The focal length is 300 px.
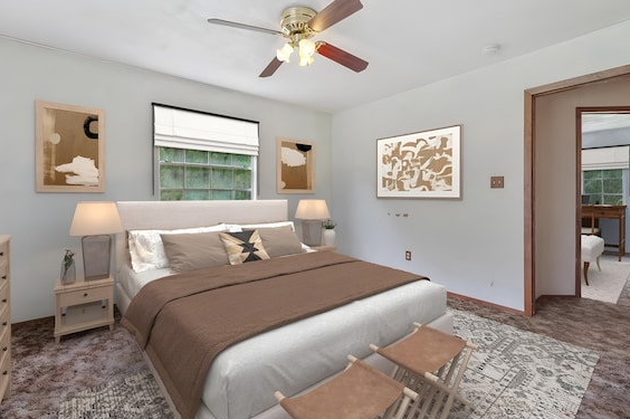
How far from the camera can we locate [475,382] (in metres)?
2.05

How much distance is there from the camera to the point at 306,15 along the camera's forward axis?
2190mm

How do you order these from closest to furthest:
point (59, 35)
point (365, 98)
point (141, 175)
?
point (59, 35) → point (141, 175) → point (365, 98)

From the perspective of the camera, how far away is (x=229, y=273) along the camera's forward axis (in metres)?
2.42

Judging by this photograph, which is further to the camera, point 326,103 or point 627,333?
point 326,103

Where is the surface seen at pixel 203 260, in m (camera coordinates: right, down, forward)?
(-1.01, 0.46, 2.67)

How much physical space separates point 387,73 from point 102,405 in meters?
3.85

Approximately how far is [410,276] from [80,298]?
2800mm

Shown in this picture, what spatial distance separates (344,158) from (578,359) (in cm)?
363

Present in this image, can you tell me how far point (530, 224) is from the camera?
3.08 m

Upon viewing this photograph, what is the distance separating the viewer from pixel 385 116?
434 centimetres

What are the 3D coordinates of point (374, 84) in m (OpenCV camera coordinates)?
(0.76, -1.60, 3.80)

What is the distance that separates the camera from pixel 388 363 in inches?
74.2

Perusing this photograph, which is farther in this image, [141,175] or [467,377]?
[141,175]

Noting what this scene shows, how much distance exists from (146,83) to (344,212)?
3295 mm

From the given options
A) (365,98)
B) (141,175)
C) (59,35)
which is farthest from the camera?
(365,98)

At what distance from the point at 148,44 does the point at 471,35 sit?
9.64 feet

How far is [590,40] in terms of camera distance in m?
2.67

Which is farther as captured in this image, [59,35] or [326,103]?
[326,103]

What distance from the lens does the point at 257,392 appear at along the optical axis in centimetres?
131

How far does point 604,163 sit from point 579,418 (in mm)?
6918

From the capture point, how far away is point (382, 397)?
1.32m

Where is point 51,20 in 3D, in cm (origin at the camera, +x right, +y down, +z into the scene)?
(-212, -152, 232)
